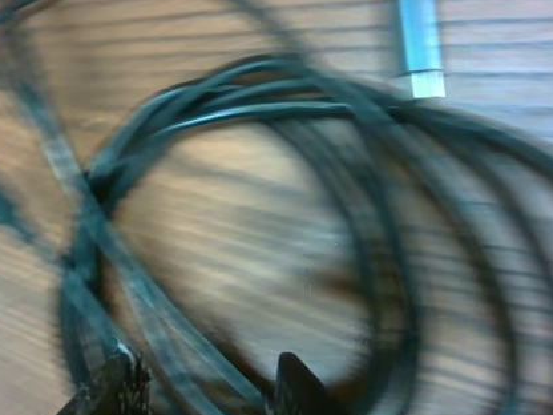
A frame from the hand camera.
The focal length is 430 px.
[request] How far back from the lens is the spot at (16,44) in millimeters? Answer in JSON.
[reply] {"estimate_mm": 163}
[request] camera to the spot at (356,97) distance pls
Report lengths in millimeters. Answer in JSON.
[reply] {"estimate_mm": 131}
[request] Say which is nearer to the lens: the spot at (136,305) or the spot at (426,377). Answer in JSON.
[reply] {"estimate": "spot at (426,377)"}
[request] Who's closer to the camera, the spot at (329,160) or the spot at (33,322)? Answer in JSON.
[reply] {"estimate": "spot at (329,160)"}
[request] From this vantage point, how far off is the spot at (126,341) in millimeters? Answer in JSON.
[reply] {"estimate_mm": 150}
